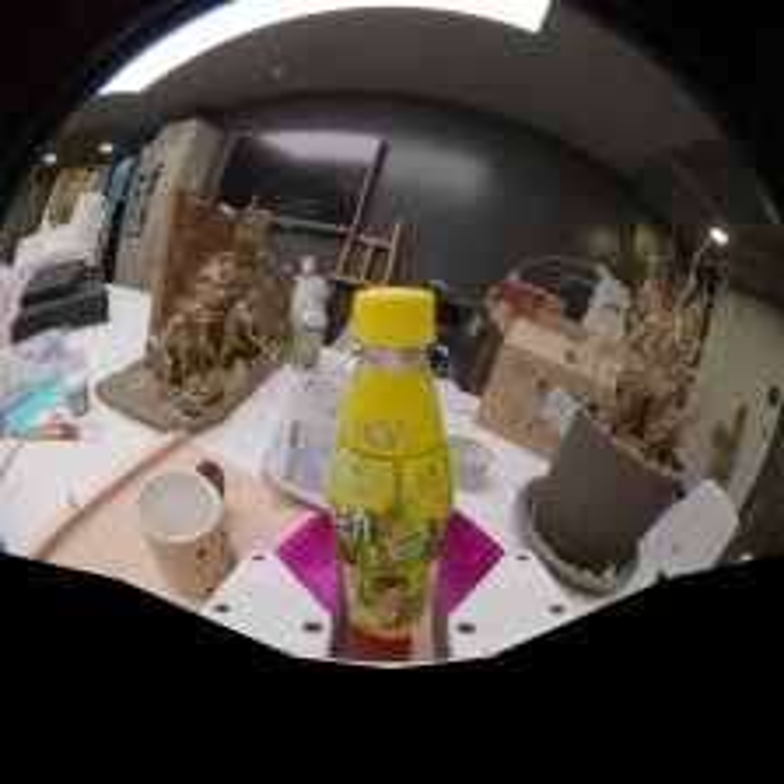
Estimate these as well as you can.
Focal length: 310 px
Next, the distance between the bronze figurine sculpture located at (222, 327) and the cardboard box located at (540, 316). 0.777 m
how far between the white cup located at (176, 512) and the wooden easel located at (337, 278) 2.289 m
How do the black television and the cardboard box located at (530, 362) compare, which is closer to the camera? the cardboard box
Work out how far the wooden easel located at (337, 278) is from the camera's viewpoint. 2.270 m
